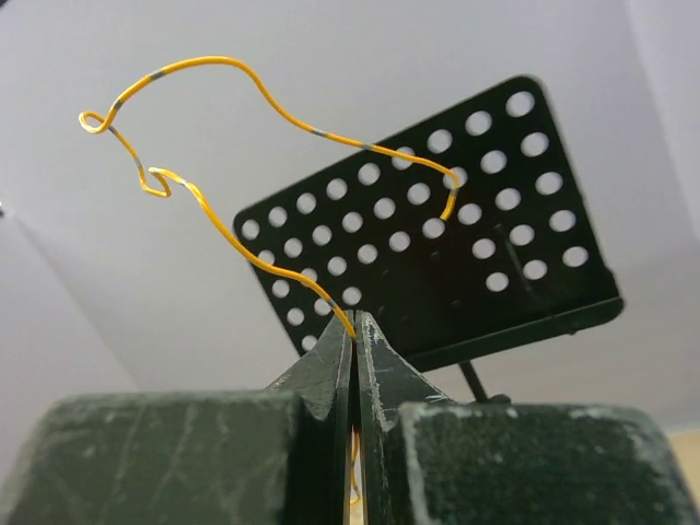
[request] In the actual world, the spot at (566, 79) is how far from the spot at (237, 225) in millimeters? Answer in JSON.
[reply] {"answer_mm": 512}
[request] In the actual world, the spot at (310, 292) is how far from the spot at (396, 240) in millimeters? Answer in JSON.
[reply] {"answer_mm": 135}
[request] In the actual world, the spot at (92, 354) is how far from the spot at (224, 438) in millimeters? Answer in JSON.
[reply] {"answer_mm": 1144}
